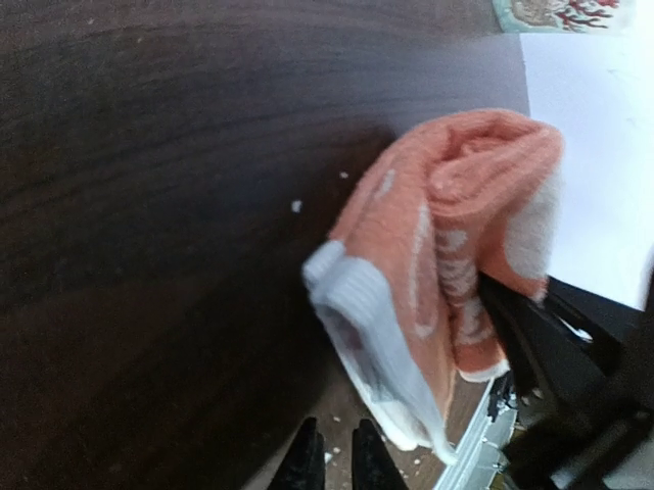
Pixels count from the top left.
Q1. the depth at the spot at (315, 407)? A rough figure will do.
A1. Around 105 mm.

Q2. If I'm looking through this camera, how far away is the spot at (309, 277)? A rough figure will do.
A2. Around 87 mm.

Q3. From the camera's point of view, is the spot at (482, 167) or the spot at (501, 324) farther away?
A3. The spot at (501, 324).

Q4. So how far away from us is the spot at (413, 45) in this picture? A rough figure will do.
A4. Around 128 mm.

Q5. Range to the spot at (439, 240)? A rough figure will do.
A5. Around 106 mm.

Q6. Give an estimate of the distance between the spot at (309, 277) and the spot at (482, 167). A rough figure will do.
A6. Around 63 mm.

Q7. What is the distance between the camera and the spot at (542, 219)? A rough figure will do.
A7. Around 103 mm.

